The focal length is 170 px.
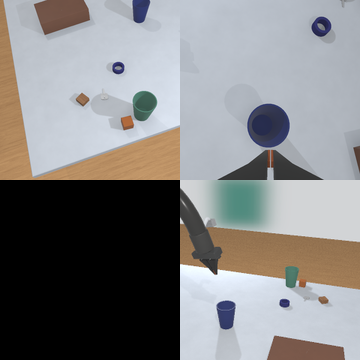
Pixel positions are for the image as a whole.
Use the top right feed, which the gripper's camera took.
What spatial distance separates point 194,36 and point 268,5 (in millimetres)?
203

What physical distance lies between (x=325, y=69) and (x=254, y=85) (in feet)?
0.629

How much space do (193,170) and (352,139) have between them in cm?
36.7

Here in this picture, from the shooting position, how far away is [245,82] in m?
0.398

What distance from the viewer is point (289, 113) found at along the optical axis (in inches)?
15.84

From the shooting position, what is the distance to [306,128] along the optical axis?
402 mm

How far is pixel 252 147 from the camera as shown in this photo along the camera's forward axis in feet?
1.224

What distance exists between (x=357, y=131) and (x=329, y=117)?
0.083 meters

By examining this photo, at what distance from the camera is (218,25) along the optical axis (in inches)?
16.30

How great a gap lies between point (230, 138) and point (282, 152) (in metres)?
0.119

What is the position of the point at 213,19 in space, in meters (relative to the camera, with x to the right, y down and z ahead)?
(-0.136, -0.171, 0.415)

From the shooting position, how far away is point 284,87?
41.2 cm

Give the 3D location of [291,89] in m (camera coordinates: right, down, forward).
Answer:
(0.053, -0.002, 0.415)

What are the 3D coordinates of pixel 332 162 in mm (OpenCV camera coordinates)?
(147, 170, 398)

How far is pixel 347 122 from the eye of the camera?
42.4cm

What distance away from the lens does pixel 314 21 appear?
17.69 inches

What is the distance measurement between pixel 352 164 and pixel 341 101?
15.1cm

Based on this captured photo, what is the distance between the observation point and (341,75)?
0.447 metres
